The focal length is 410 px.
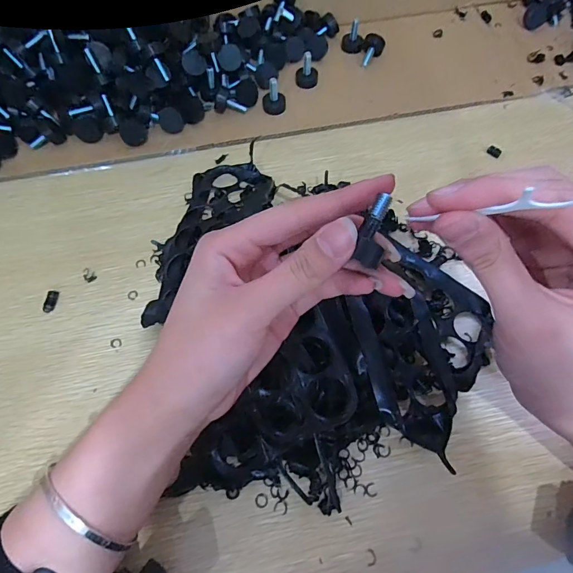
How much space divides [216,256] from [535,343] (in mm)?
144

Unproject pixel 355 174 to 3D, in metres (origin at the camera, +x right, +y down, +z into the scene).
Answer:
(0.067, -0.109, 0.397)

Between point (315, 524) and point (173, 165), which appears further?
point (173, 165)

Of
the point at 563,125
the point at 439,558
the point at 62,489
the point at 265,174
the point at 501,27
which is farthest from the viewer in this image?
the point at 501,27

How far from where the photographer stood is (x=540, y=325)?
16.5 centimetres

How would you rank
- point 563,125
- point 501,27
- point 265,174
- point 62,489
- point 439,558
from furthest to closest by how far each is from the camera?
point 501,27 → point 563,125 → point 265,174 → point 439,558 → point 62,489

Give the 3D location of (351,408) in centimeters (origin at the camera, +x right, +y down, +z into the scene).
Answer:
(4.1, 7.6, 25.4)

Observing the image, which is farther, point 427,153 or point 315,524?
point 427,153

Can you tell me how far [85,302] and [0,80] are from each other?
0.838 ft

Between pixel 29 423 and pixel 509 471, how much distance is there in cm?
33.2

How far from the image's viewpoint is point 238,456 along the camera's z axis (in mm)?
254

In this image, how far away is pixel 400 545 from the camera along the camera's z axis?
0.833 feet

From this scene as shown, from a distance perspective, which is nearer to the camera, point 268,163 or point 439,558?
point 439,558

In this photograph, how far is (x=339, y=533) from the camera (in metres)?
0.256

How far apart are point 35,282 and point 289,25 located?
0.388 metres

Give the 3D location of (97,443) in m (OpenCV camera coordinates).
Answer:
(-0.088, 0.073, 0.189)

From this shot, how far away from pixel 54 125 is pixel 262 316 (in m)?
0.361

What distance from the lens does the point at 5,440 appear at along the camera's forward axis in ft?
0.928

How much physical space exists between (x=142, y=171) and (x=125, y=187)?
0.023 m

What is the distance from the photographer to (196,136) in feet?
1.374

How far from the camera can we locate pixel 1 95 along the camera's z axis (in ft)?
1.307

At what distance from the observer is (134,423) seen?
18.6 centimetres

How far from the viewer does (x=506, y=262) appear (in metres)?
0.166
